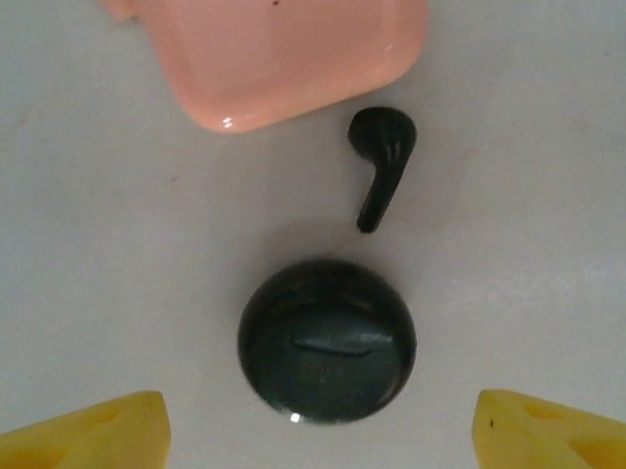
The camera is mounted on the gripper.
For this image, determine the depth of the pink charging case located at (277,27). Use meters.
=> 0.093 m
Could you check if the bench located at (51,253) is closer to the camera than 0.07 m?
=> No
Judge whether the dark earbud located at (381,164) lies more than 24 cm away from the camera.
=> No
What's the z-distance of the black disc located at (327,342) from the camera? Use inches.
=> 4.6 in
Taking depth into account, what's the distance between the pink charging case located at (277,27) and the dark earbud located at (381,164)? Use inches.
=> 1.5 in
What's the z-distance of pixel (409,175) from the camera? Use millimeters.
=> 122 mm
